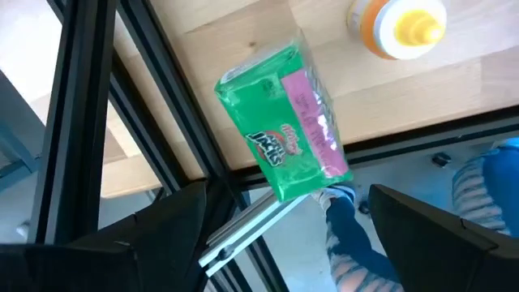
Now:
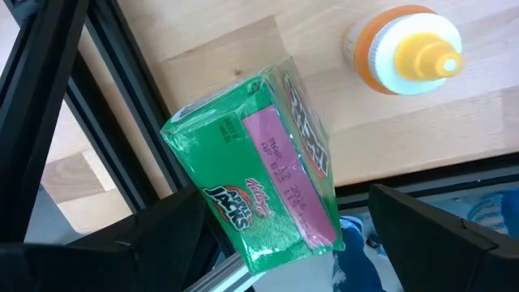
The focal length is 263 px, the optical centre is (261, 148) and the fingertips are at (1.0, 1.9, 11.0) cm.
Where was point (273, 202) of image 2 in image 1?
[302, 142]
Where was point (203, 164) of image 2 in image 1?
[248, 114]
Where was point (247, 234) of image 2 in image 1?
[280, 169]
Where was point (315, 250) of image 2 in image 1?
[331, 179]
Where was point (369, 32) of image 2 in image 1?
[376, 5]
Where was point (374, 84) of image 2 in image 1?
[376, 51]
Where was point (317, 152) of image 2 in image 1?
[327, 110]
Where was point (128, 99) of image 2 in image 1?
[152, 69]
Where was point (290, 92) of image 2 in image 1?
[308, 60]
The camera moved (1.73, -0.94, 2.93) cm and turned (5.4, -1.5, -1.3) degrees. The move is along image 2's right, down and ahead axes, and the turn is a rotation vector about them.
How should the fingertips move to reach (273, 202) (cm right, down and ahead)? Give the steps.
In image 1: (302, 142)
Lens distortion: small
Without the rotation = (302, 142) rotated by (-5.4, 1.5, 1.3) degrees = (309, 168)
Shift in x = 309 - 273 = 36 px
Pixels from centre = 309 - 261 = 48 px
Depth = (focal length * move right - pixels from centre * move ahead) / shift = (263 * 1.73 - 48 * 2.93) / 36 = (454.99 - 140.64) / 36 = 314.35 / 36 = 8.7 cm
Right of the camera = (x - centre x) * depth / focal length = (273 - 261) * 8.7 / 263 = 0.4 cm
Down from the camera = (y - centre y) * depth / focal length = (202 - 148) * 8.7 / 263 = 1.8 cm
Offset = (right, down, depth) - fingertips = (0.4, 1.8, 8.7) - (1.0, 1.9, 11.0) = (-0.6, -0.1, -2.3) cm
Is that point where the fingertips would close? yes
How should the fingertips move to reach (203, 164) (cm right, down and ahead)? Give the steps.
In image 1: (248, 114)
Lens distortion: small
Without the rotation = (248, 114) rotated by (-5.4, 1.5, 1.3) degrees = (255, 139)
Shift in x = 255 - 203 = 52 px
Pixels from centre = 255 - 261 = -6 px
Depth = (focal length * move right - pixels from centre * move ahead) / shift = (263 * 1.73 - (-6) * 2.93) / 52 = (454.99 - (-17.58)) / 52 = 472.57 / 52 = 9.1 cm
Right of the camera = (x - centre x) * depth / focal length = (203 - 261) * 9.1 / 263 = -2.0 cm
Down from the camera = (y - centre y) * depth / focal length = (164 - 148) * 9.1 / 263 = 0.6 cm
Offset = (right, down, depth) - fingertips = (-2.0, 0.6, 9.1) - (1.0, 1.9, 11.0) = (-3.0, -1.3, -1.9) cm
Is that point where the fingertips would close? no
